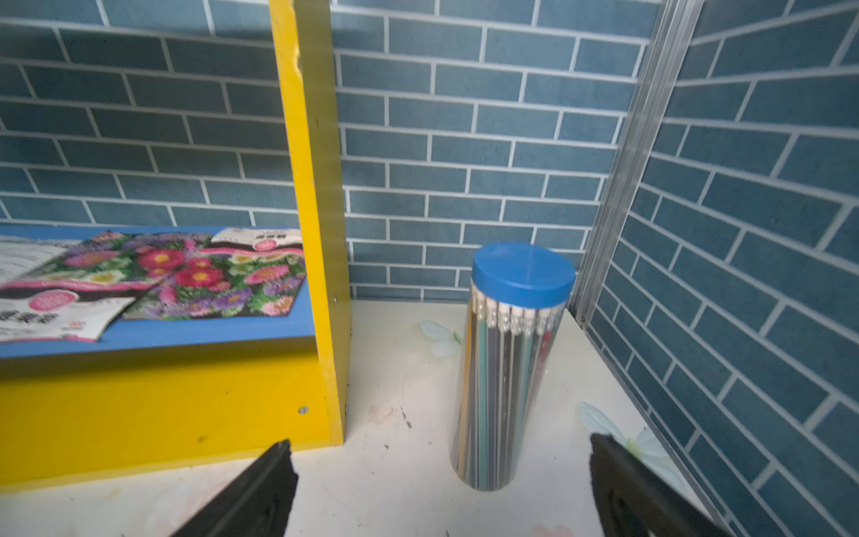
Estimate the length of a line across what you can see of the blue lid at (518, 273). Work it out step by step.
True size ≈ 6.3 cm
Edge pixels: (472, 265), (573, 284)
Size in pixels = √((573 − 472)² + (284 − 265)²) = 103 px
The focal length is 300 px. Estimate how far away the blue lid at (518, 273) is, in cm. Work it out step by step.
Depth = focal length × true size / size in pixels = 300 × 6.3 / 103 = 18.3 cm
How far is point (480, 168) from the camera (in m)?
0.47
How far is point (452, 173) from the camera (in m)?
0.48
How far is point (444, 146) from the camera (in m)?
0.46
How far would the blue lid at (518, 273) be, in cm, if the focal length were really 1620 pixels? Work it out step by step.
Depth = focal length × true size / size in pixels = 1620 × 6.3 / 103 = 99.1 cm
